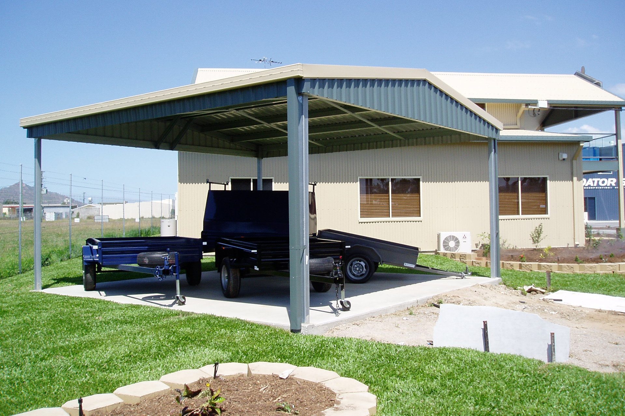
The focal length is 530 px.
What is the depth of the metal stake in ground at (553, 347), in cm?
626.2
